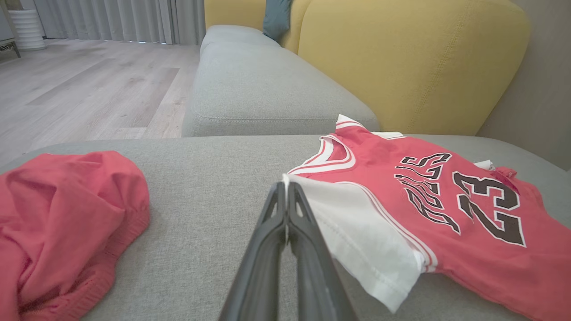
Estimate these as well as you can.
[request] Estimate the distance from the camera to the yellow backrest located at (415, 62). (Unit: m) A rough figure will do.
[reply] 0.57
[request] State how much farther from the camera the point at (186, 27) is than the point at (82, 306). (Unit: m) A rough figure will do.
[reply] 2.78
[request] I need to know: is the point at (121, 255) over 0.3m from the camera?
[reply] No
[request] What's the depth of the point at (122, 144) in this frame? (Unit: m) A rough figure will do.
[reply] 0.33
[request] Estimate the camera's range to the point at (381, 271). (Unit: m) A rough figure will do.
[reply] 0.13
[request] Give me the depth of the point at (125, 110). (Unit: m) A rough figure will do.
[reply] 1.20
[request] Compute the depth of the point at (362, 85) in camera coordinates. (Unit: m) A rough figure will do.
[reply] 0.77
